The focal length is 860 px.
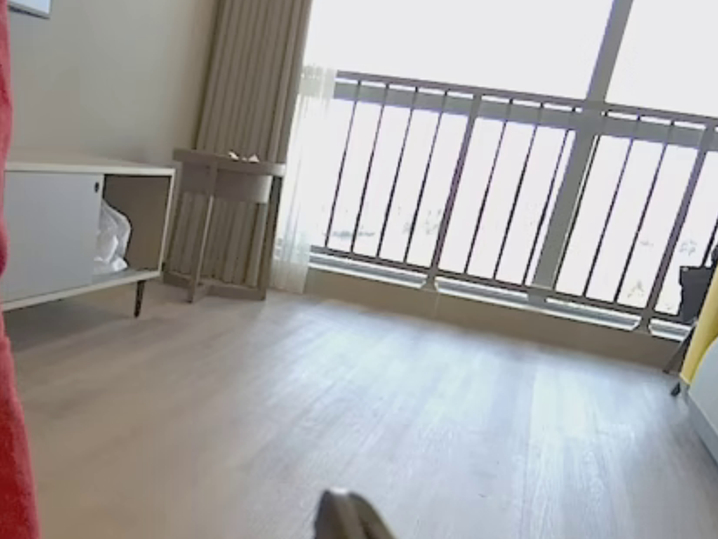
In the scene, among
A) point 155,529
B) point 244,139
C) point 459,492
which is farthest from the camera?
point 244,139

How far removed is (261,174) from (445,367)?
1.020m

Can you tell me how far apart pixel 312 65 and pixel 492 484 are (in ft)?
7.135

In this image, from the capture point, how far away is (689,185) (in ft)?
11.702

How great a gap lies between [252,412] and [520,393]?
3.248 feet

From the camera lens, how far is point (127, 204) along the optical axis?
105.39 inches

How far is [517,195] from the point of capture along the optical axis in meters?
3.680

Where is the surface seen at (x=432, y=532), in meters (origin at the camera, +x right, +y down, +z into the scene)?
(0.131, 0.475, 1.581)

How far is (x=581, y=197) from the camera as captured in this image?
364.6cm

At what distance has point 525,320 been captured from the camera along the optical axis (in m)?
3.627

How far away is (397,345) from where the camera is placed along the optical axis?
10.118 ft

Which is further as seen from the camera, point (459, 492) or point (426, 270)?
point (426, 270)

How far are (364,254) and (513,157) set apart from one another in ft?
2.228

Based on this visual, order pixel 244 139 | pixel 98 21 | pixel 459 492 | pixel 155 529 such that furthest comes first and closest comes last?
1. pixel 244 139
2. pixel 98 21
3. pixel 459 492
4. pixel 155 529

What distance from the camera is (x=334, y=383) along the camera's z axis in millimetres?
2460

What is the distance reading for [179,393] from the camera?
6.810 feet

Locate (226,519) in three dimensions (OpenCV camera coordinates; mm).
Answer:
(-218, 428, 1438)

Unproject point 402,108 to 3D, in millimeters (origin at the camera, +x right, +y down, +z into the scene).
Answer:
(152, -636, 3721)

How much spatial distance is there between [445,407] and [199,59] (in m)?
1.915

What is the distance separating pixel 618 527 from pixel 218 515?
2.690 ft

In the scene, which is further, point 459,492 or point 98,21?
point 98,21

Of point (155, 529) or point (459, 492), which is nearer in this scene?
point (155, 529)

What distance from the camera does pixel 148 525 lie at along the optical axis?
1340 mm
